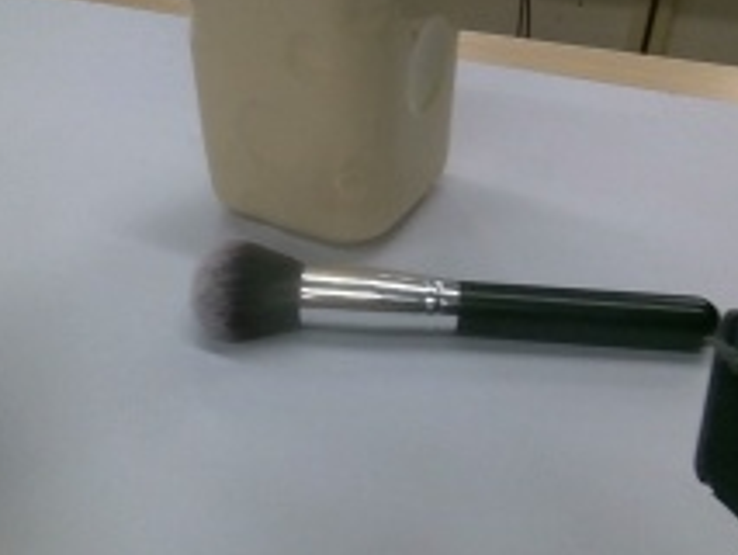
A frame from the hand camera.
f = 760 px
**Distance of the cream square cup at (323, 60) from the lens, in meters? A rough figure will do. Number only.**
0.24

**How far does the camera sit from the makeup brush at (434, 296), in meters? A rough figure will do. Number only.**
0.24

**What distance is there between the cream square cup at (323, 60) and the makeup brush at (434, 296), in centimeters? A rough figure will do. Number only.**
8

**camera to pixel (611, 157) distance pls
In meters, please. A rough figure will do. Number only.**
0.35

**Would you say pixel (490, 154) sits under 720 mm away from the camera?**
yes

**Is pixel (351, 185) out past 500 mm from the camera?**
no

